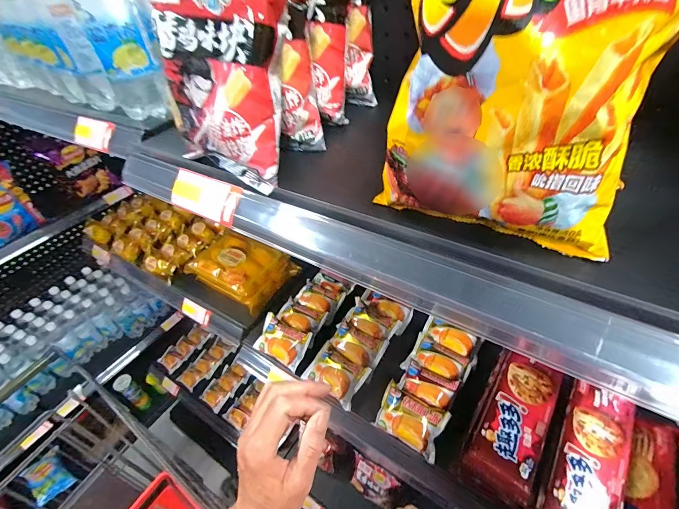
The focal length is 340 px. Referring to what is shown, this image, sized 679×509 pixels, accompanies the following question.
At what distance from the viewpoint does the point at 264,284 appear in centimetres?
73.2

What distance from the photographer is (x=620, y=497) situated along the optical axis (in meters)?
0.365

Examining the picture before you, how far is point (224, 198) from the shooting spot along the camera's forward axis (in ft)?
1.035

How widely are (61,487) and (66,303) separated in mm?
676

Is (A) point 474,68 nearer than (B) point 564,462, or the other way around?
(A) point 474,68

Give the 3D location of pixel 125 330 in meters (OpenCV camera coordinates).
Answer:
(-0.882, 0.313, 1.391)

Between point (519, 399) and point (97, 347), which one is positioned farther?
point (97, 347)

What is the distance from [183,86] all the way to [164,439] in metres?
1.684

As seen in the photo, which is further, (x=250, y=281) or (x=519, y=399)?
(x=250, y=281)

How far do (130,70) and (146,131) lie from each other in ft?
0.223

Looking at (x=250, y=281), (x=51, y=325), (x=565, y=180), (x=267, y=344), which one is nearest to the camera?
(x=565, y=180)

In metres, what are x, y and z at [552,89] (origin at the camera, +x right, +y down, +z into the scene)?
(0.094, -0.072, 0.148)

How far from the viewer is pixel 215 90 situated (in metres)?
0.273

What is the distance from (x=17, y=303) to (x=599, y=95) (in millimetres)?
1813

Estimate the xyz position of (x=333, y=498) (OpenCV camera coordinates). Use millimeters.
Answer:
(-18, 714, 988)

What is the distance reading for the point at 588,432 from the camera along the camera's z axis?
0.411 m

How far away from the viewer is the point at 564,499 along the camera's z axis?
368 mm

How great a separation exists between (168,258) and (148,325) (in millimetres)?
789

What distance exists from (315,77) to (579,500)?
0.530 metres

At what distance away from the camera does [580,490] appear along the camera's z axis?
1.223ft

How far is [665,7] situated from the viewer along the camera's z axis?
12.7 cm

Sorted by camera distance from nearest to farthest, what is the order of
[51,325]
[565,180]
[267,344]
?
1. [565,180]
2. [267,344]
3. [51,325]

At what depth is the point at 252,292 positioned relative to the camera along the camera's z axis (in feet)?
2.364
